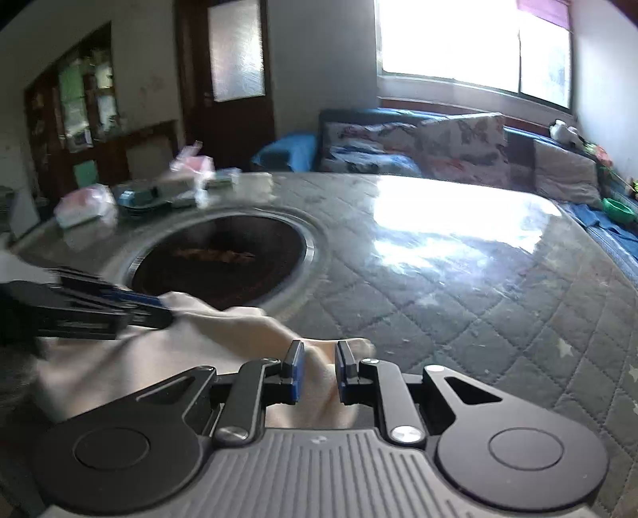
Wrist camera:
more remote of the cloth seen at (200, 342) and pixel (400, 387)	the cloth seen at (200, 342)
nearer of pixel (420, 499) and pixel (463, 61)	pixel (420, 499)
camera proximity pixel (449, 73) vs pixel (571, 252)	pixel (571, 252)
